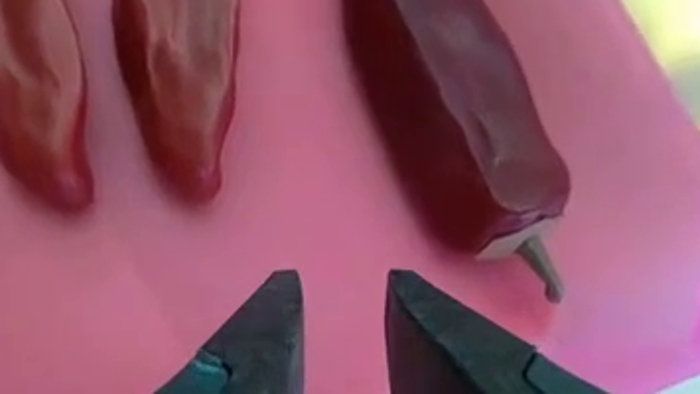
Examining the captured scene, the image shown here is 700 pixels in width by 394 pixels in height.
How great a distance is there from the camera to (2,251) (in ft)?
0.562

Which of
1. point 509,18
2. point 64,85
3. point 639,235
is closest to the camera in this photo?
point 64,85

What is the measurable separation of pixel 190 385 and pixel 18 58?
0.136 m

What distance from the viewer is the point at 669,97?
0.171m

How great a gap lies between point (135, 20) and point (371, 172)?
8.5cm

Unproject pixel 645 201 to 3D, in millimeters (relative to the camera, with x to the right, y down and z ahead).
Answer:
(81, 1, 188)

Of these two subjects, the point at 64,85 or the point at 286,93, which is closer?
the point at 64,85

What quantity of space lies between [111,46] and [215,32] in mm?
46

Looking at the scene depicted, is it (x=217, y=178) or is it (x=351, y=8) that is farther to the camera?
(x=351, y=8)

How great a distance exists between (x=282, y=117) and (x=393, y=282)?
0.116 metres

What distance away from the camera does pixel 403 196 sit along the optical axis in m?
0.206

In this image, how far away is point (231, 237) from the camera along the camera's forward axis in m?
0.189

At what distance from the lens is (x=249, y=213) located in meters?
0.192

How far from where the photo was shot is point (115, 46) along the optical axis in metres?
0.189

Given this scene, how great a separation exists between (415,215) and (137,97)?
9.2 cm

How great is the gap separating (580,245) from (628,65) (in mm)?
53

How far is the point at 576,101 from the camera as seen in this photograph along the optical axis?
19.6 cm

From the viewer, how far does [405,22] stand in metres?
0.195

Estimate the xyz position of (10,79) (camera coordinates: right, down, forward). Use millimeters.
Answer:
(-91, -32, 163)

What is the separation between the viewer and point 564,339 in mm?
196

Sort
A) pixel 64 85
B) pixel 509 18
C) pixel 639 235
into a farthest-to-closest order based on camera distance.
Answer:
pixel 509 18, pixel 639 235, pixel 64 85

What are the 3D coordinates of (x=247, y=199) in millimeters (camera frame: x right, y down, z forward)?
(-32, 1, 194)

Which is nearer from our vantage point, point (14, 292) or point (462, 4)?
point (14, 292)
